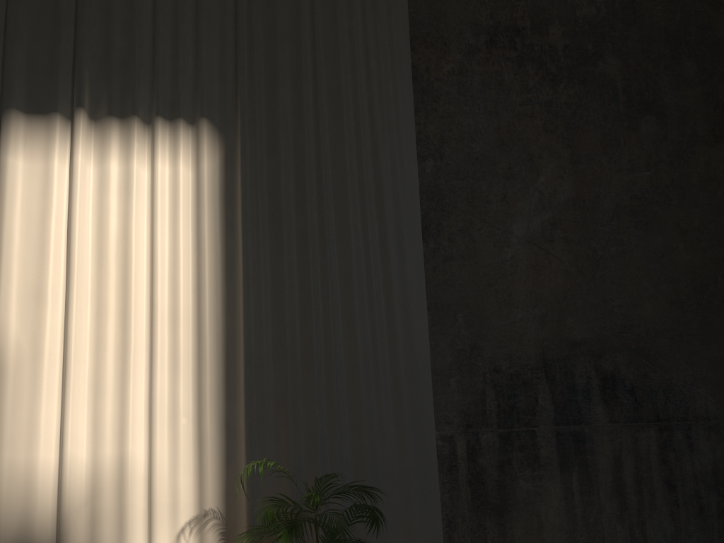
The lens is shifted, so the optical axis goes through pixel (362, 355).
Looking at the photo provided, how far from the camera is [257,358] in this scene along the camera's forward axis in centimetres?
522

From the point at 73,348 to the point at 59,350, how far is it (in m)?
0.18

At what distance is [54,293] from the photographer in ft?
16.6

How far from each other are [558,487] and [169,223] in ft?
13.5

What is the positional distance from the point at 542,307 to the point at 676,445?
1.79 meters

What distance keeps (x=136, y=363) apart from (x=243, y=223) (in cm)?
147

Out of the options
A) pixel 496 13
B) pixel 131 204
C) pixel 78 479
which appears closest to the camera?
pixel 78 479

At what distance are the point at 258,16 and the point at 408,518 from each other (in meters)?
4.74

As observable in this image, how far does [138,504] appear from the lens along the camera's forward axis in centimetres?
489

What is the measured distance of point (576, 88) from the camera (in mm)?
6337

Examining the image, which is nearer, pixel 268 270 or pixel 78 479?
pixel 78 479

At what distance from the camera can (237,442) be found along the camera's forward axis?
5077mm

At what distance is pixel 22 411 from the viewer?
4.87 m

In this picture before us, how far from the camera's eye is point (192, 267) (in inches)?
208

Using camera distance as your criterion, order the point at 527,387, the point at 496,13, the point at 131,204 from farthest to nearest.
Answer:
the point at 496,13, the point at 527,387, the point at 131,204

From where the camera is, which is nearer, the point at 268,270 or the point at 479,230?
the point at 268,270

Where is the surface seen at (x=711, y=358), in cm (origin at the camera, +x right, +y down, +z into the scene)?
(339, 3, 603)

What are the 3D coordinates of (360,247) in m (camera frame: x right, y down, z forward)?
(-0.02, -0.96, 5.52)

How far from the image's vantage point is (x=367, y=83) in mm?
5833

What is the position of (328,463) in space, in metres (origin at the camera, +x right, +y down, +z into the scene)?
(-0.28, 0.89, 5.15)

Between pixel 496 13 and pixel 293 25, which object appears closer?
pixel 293 25

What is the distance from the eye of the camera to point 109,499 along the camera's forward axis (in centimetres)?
485

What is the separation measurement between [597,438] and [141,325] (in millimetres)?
4158
